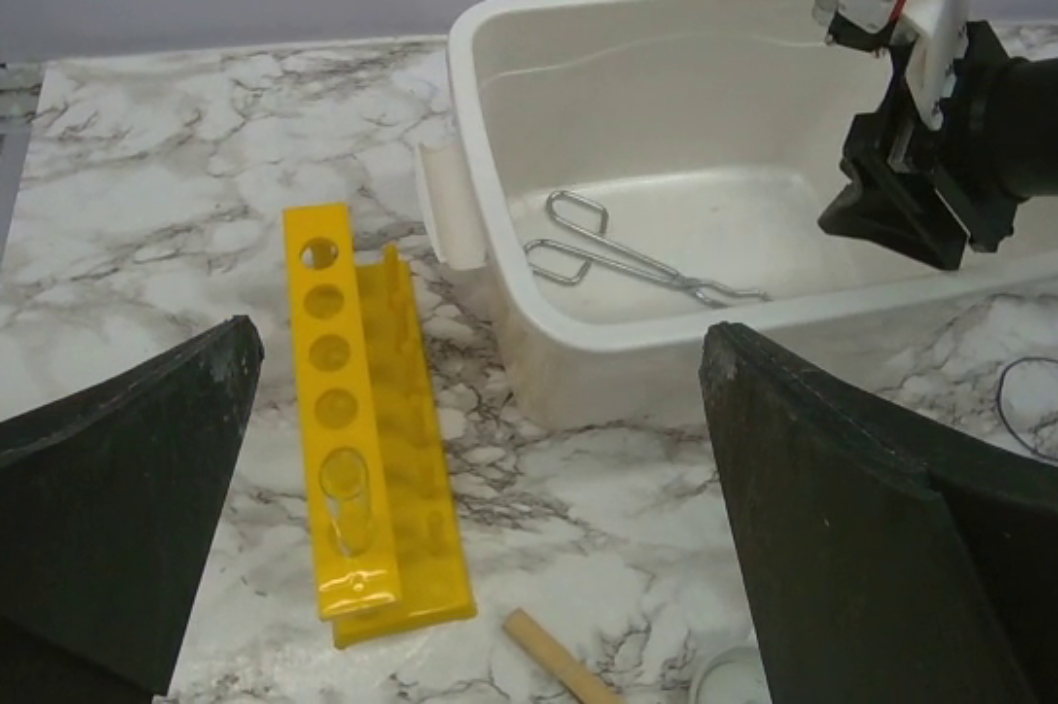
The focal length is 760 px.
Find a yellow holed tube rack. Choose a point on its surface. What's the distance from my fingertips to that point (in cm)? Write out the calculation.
Where the fingertips would meet: pixel (482, 342), depth ≈ 14.9 cm
Yellow holed tube rack: pixel (386, 547), depth ≈ 36.1 cm
Forward = object depth - fingertip depth = 36.1 - 14.9 = 21.2 cm
Right of the fingertips ≈ -5.5 cm
Down from the fingertips ≈ 12.4 cm
Straight-line distance = sqrt(forward^2 + right^2 + down^2) = sqrt(21.2^2 + (-5.5)^2 + 12.4^2) = 25.2 cm
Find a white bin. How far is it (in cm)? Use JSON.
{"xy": [693, 105], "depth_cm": 55.0}
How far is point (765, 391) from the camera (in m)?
0.112
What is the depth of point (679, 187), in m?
0.607
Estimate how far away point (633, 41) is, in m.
0.488
